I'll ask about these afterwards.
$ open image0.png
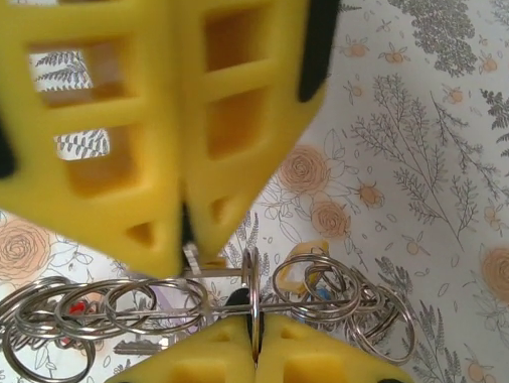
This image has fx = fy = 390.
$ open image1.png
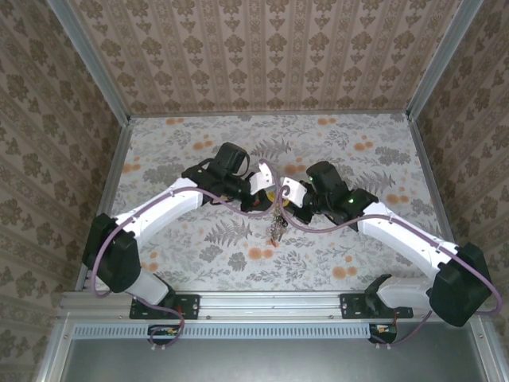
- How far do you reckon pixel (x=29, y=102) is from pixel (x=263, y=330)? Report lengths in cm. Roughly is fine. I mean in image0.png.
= 6
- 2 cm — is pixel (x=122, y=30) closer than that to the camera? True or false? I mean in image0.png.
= False.
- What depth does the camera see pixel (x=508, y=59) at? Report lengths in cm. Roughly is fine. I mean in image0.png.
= 37
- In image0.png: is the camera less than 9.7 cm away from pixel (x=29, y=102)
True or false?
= True.
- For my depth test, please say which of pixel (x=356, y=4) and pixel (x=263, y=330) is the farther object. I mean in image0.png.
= pixel (x=356, y=4)
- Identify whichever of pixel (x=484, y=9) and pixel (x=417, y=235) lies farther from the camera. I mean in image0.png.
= pixel (x=484, y=9)
